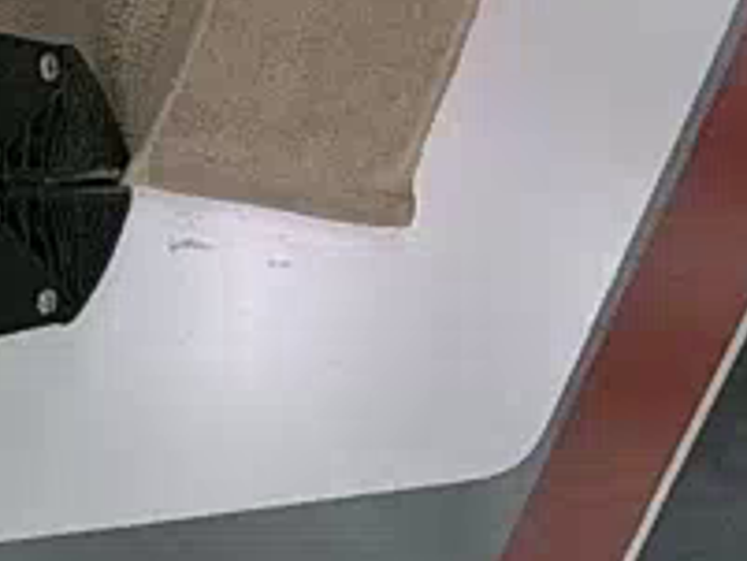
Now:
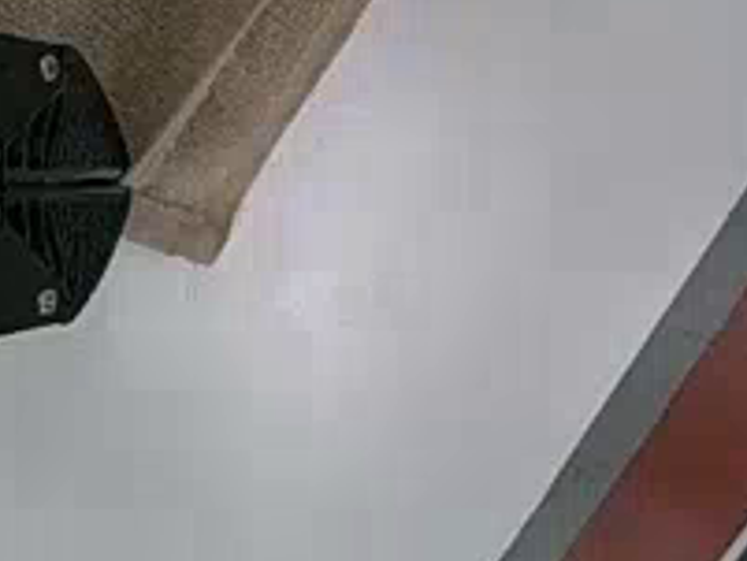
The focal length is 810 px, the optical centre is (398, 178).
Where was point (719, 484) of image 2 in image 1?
[663, 386]
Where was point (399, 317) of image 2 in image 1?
[467, 265]
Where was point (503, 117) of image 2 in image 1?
[522, 118]
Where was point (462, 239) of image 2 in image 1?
[502, 205]
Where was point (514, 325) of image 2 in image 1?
[538, 259]
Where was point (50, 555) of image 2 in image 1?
[266, 466]
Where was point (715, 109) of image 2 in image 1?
[652, 86]
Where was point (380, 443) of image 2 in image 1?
[460, 357]
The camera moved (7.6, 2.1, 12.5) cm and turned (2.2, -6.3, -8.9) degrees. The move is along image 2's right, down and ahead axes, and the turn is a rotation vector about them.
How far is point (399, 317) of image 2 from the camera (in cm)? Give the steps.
In image 1: (467, 265)
Lens distortion: small
Corrected for the turn = (467, 265) rotated by (-2.2, 6.3, 8.9) degrees = (541, 315)
Disparity in x = 541 - 399 = 142 px
Pixels from centre = 541 - 398 = 143 px
Depth = (focal length * move right - pixels from centre * move ahead) / disparity = (810 * 7.6 - 143 * 12.5) / 142 = (6156 - 1787.5) / 142 = 4368.5 / 142 = 30.8 cm
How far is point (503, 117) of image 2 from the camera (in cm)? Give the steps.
In image 1: (522, 118)
Lens distortion: small
Corrected for the turn = (522, 118) rotated by (-2.2, 6.3, 8.9) degrees = (620, 175)
Disparity in x = 620 - 503 = 117 px
Pixels from centre = 620 - 398 = 222 px
Depth = (focal length * move right - pixels from centre * move ahead) / disparity = (810 * 7.6 - 222 * 12.5) / 117 = (6156 - 2775) / 117 = 3381 / 117 = 28.9 cm
